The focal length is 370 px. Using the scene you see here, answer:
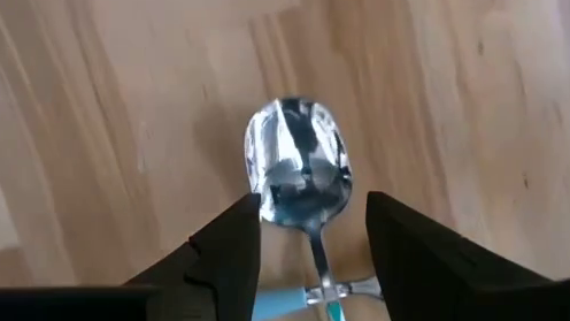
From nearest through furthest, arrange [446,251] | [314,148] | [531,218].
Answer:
1. [446,251]
2. [314,148]
3. [531,218]

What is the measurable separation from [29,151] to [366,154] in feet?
0.416

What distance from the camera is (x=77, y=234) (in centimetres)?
14.2

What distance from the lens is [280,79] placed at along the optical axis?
0.456 feet

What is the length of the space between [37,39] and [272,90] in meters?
0.087

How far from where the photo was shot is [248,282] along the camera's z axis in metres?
0.083

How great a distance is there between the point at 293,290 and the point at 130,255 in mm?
65

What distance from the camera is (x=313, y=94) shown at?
0.141 m

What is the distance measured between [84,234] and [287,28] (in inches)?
4.32

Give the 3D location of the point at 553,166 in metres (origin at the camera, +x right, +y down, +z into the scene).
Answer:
(0.109, 0.002, 0.151)

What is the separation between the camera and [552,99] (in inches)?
5.80

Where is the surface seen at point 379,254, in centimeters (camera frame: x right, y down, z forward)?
(2.4, 2.3, 9.4)

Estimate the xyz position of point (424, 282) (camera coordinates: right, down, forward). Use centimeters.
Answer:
(2.7, 2.3, 7.3)

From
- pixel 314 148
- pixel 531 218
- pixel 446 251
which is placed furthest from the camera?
pixel 531 218

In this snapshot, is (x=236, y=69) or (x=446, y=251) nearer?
(x=446, y=251)

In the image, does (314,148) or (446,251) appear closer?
(446,251)

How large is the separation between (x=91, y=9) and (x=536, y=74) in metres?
0.171

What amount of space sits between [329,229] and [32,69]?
0.126 metres

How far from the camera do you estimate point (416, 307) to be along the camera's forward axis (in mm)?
76

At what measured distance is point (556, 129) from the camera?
0.149 m

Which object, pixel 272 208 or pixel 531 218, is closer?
pixel 272 208

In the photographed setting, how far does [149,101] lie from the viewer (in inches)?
5.39

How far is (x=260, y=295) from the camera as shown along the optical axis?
14.7cm
